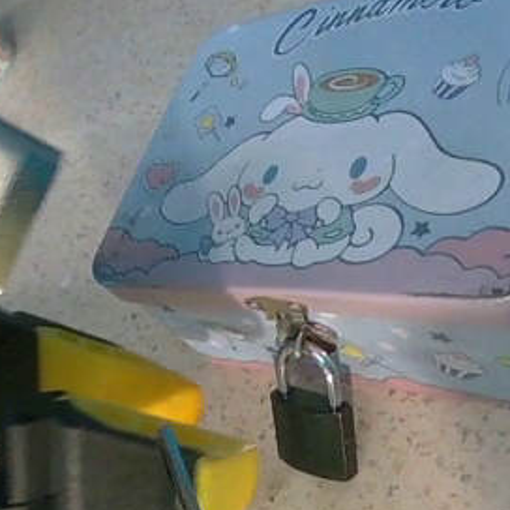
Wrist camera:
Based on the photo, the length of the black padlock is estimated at 51mm.
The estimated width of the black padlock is 28mm.
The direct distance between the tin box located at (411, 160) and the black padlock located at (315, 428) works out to 94mm.
